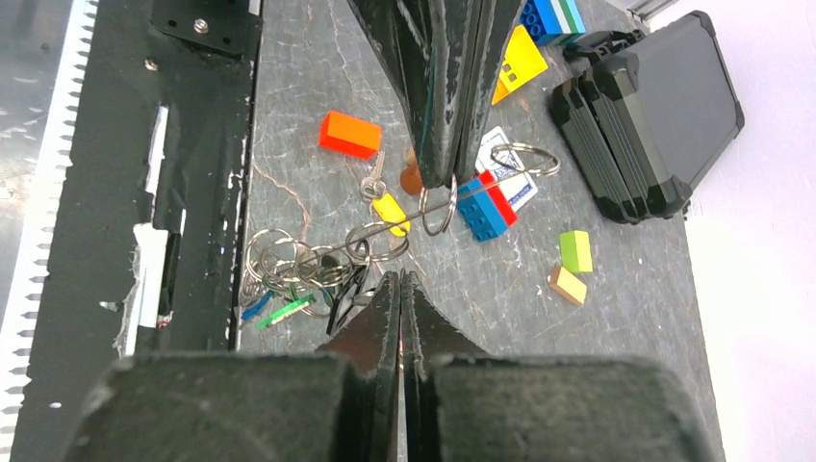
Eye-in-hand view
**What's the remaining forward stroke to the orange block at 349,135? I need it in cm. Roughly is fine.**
approximately 22 cm

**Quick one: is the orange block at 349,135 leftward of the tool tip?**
yes

